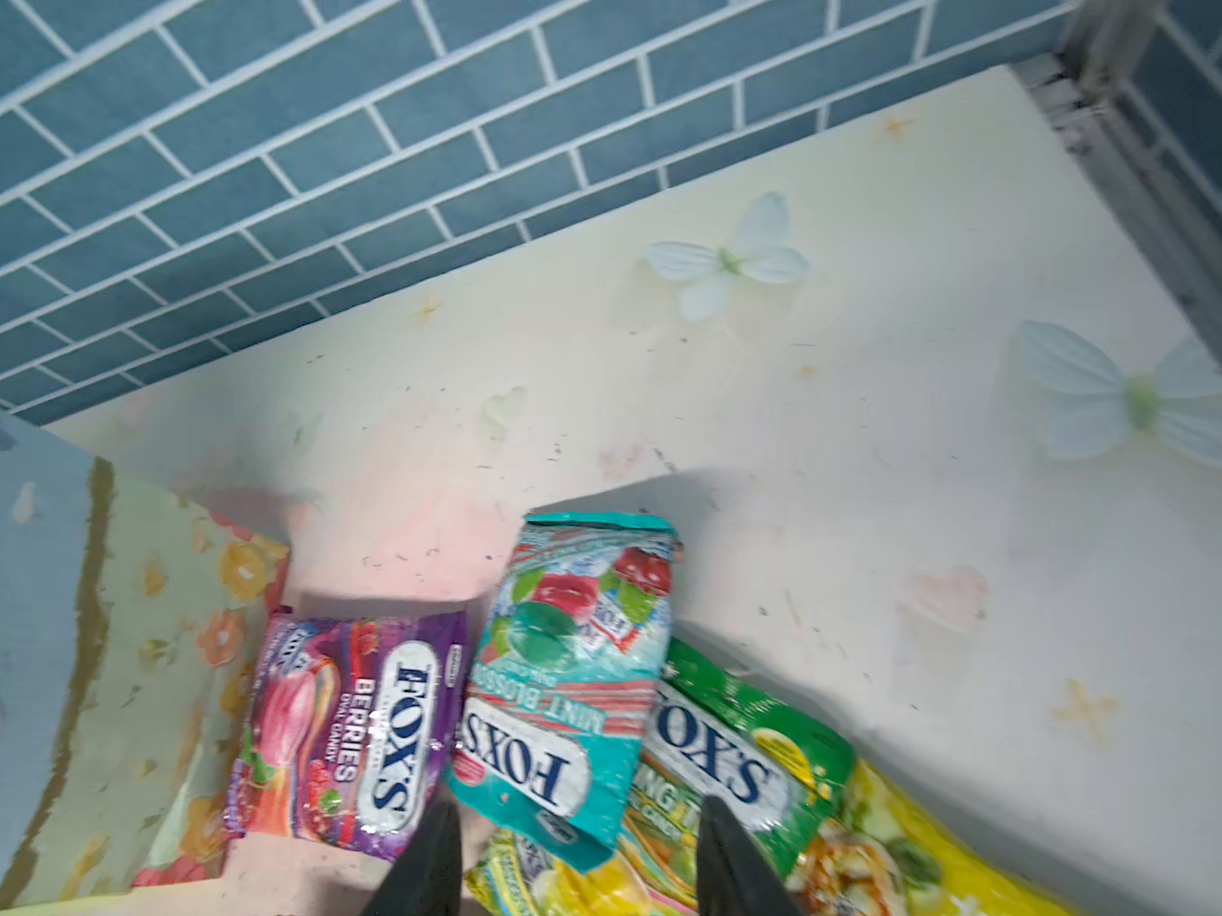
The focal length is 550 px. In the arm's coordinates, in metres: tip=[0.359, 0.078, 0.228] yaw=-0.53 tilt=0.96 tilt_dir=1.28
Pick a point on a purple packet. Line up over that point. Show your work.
Purple packet: pixel (355, 704)
Going straight down, the gripper lands at: (699, 806)
Offset right in the image: about -0.195 m
Offset up in the image: about 0.047 m
Image right, in the arm's axes = (cos(yaw), sin(yaw)) = (cos(-0.53), sin(-0.53)) = (0.863, -0.506)
Image up, in the arm's axes = (-sin(yaw), cos(yaw)) = (0.506, 0.863)
Move = offset right * image right + offset up * image up = -0.195 * (0.863, -0.506) + 0.047 * (0.506, 0.863) = (-0.145, 0.139) m
Goal = tip + move = (0.359, 0.078) + (-0.145, 0.139) = (0.214, 0.217) m
Distance to move = sqrt((-0.145)^2 + 0.139^2) = 0.201 m
Already lined up (within 0.02 m)? 0.201 >= 0.02, so no
